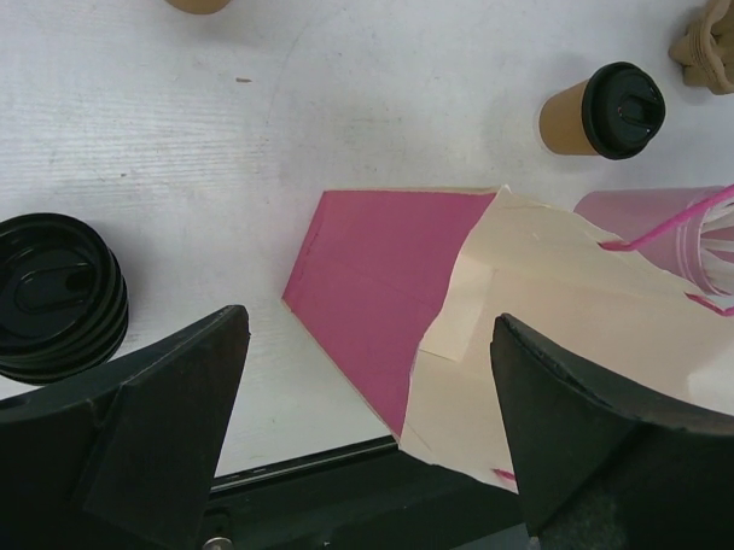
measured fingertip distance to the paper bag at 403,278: 7.8 centimetres
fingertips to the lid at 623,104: 39.7 centimetres
